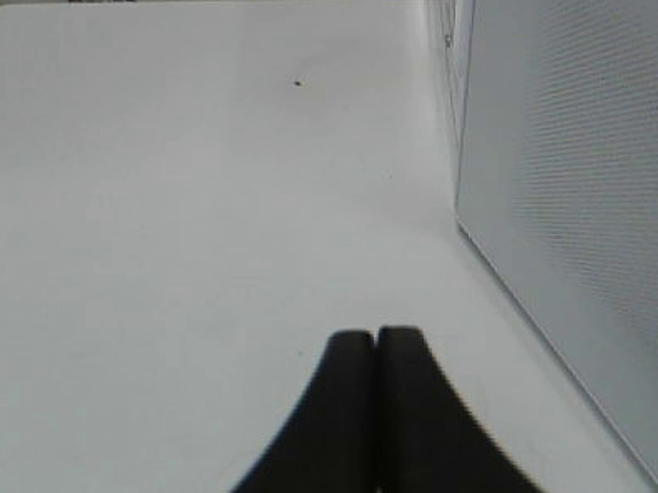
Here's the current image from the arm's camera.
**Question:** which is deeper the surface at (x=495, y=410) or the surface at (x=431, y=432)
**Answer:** surface at (x=495, y=410)

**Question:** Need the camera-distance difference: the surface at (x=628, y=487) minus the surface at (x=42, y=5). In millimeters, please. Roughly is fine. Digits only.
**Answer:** -267

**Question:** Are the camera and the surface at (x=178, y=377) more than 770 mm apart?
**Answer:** no

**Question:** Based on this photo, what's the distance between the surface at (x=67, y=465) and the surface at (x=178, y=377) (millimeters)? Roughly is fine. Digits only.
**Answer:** 63

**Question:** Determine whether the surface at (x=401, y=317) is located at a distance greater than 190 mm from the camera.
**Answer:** yes

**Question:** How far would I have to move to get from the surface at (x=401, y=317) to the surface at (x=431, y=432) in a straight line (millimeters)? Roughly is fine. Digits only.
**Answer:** 344

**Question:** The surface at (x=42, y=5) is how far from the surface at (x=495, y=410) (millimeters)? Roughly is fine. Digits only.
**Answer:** 462

